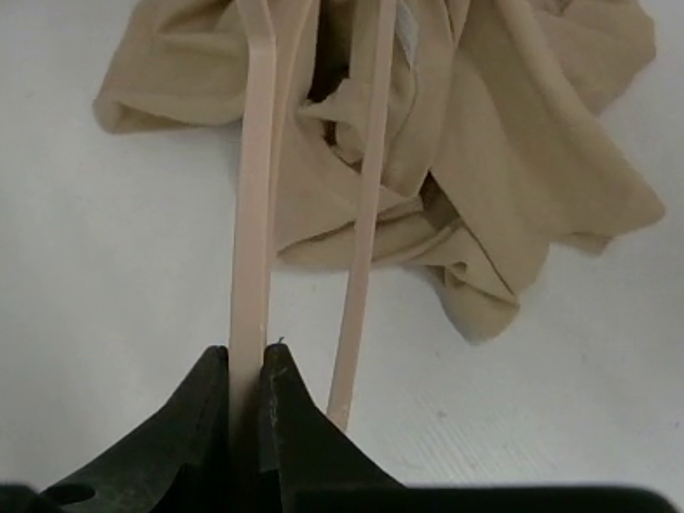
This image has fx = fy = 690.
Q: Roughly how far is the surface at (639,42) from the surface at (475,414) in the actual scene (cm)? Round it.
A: 28 centimeters
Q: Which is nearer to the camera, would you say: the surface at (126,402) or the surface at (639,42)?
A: The surface at (126,402)
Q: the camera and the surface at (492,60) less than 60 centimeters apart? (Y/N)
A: Y
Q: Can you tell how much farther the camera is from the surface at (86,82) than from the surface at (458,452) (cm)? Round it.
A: 8 centimeters
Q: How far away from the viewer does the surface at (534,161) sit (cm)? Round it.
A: 43 centimeters
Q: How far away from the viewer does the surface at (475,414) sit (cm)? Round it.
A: 40 centimeters
